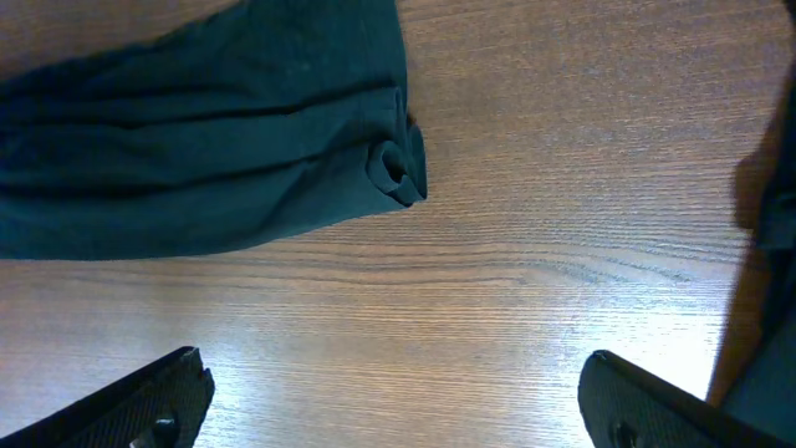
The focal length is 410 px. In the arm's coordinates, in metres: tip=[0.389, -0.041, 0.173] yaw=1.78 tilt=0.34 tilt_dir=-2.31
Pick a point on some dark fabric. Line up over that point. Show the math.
Dark fabric: at (219, 138)
Spot straight below the gripper: (451, 235)
Error right in the image ≈ -0.168 m
Error up in the image ≈ 0.064 m
Image right, in the arm's axes = (cos(yaw), sin(yaw)) = (cos(1.78), sin(1.78)) = (-0.208, 0.978)
Image up, in the arm's axes = (-sin(yaw), cos(yaw)) = (-0.978, -0.208)
Move = error right × image right + error up × image up = -0.168 × (-0.208, 0.978) + 0.064 × (-0.978, -0.208) = (-0.028, -0.178) m
New position = tip + move = (0.389, -0.041) + (-0.028, -0.178) = (0.361, -0.219) m
Length of the move = √((-0.028)² + (-0.178)²) = 0.180 m
Lined up to begin with (within 0.02 m)? 0.180 ≥ 0.02, so no
